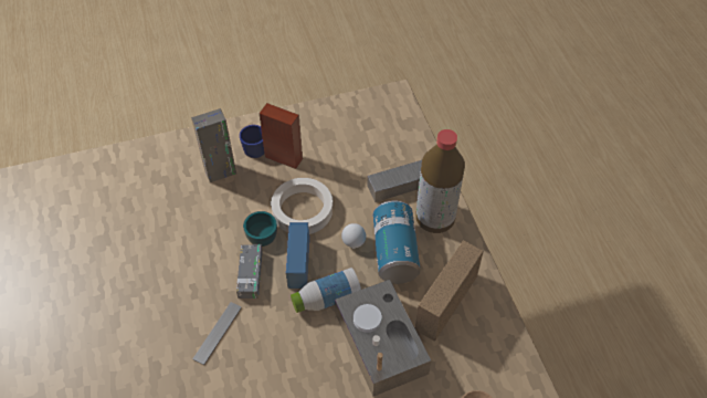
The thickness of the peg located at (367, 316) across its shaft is 41 mm.
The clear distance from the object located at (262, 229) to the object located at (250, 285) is 7 mm.
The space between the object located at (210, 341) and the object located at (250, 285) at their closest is 11 mm.
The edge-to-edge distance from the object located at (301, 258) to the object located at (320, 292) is 7 mm.
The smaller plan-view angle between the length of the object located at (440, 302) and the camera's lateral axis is 56°.
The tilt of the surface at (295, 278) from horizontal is 88°.
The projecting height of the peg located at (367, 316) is 10 mm.
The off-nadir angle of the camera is 36°.
